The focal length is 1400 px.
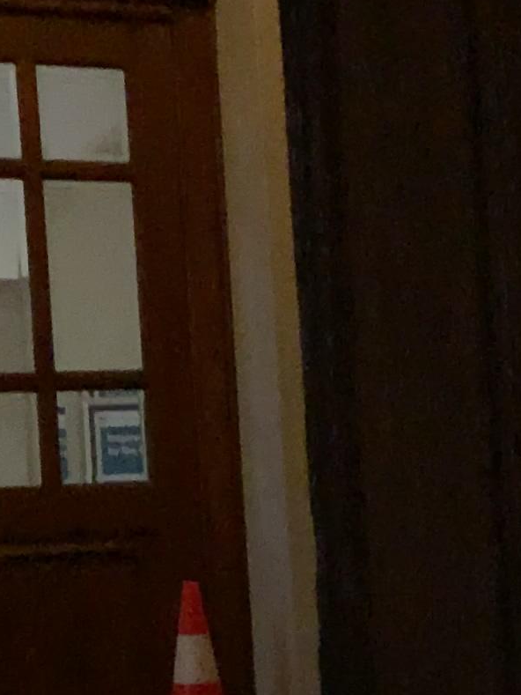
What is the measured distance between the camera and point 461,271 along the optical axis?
54.6 inches

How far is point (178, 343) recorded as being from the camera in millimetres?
4714

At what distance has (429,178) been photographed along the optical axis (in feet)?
4.54

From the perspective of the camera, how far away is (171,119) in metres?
4.84

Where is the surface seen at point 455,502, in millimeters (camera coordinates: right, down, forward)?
(186, 148, 1350)

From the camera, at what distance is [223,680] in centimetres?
465

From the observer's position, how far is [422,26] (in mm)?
1397

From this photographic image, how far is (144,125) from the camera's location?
4876 mm

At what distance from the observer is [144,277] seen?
4805 millimetres

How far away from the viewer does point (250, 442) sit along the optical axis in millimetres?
4616
